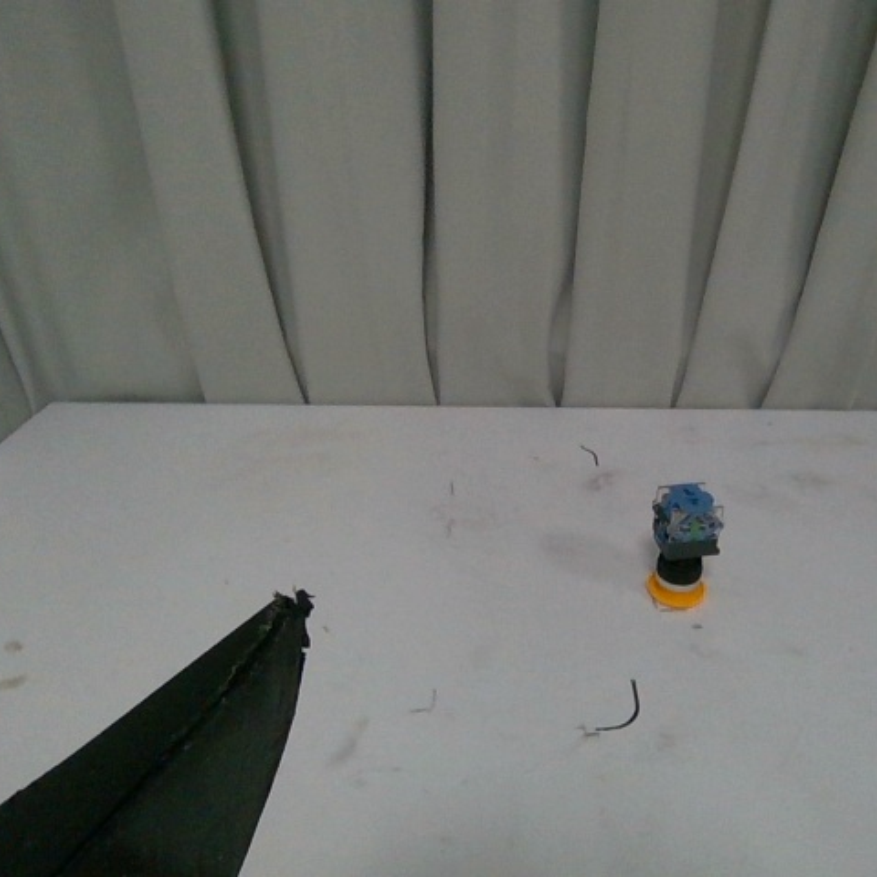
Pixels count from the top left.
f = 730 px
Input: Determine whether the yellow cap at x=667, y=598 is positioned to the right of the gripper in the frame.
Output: yes
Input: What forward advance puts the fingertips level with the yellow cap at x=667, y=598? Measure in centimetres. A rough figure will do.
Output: approximately 28 cm
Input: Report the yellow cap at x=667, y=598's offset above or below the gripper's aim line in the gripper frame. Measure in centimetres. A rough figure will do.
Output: down 25 cm
